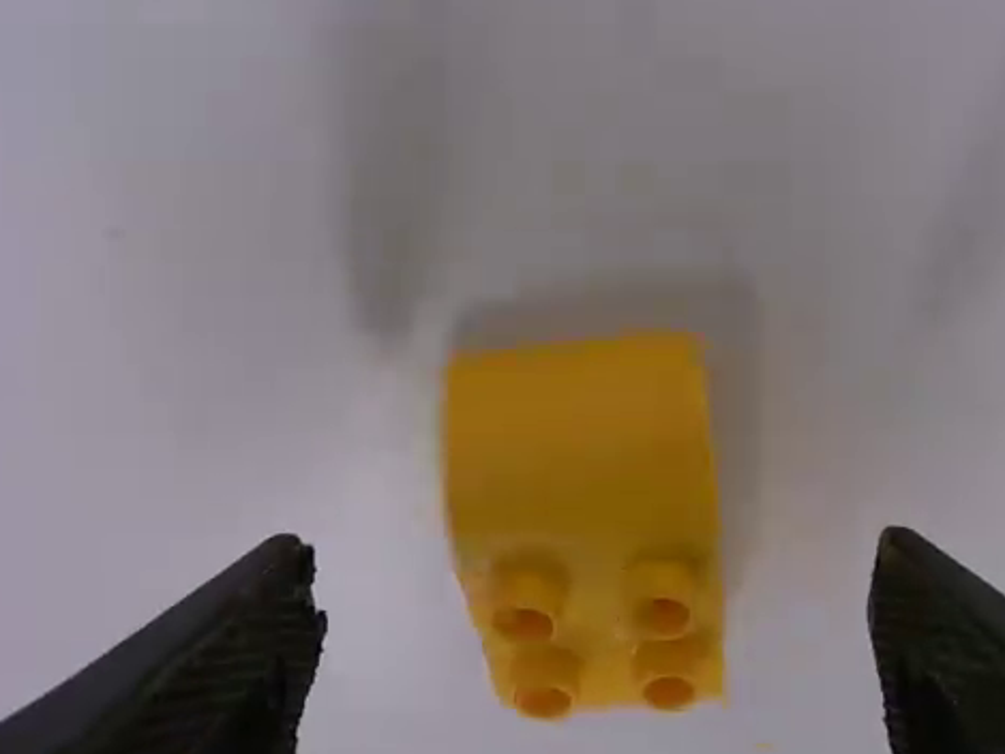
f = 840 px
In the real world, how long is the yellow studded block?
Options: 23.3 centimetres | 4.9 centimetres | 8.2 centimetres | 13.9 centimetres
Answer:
4.9 centimetres
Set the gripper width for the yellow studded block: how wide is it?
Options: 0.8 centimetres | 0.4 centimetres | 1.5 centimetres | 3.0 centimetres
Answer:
3.0 centimetres
